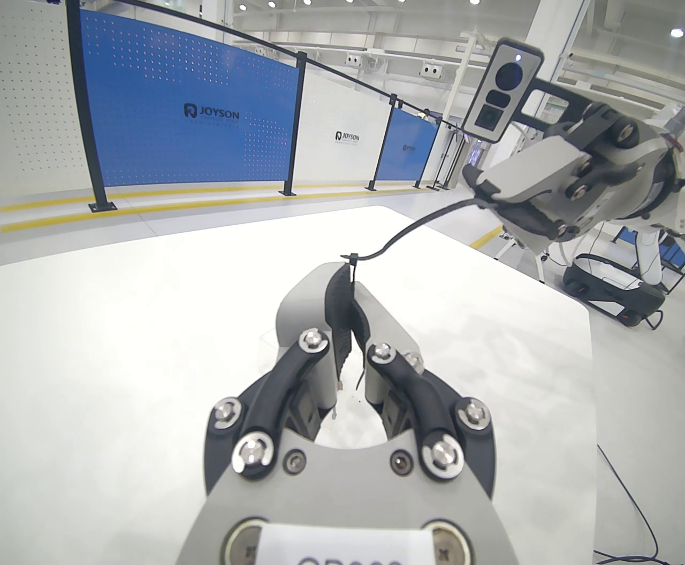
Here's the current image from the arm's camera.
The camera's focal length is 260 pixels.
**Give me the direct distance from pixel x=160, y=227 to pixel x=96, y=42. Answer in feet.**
3.2 ft

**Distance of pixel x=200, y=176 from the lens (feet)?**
6.2 ft

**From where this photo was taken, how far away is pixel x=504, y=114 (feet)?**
0.6 ft

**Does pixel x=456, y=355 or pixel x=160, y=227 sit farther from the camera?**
pixel x=160, y=227

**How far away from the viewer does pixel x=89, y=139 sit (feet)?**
4.2 ft

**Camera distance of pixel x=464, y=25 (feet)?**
12.9 ft

